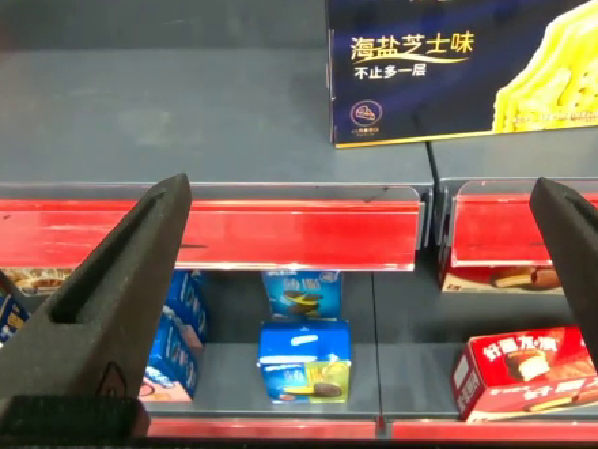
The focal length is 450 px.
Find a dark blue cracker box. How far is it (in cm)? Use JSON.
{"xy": [305, 362], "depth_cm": 45.8}
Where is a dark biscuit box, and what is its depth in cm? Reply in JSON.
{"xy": [484, 46], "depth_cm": 21.7}
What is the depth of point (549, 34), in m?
0.215
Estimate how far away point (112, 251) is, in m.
0.090
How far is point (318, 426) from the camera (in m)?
0.535
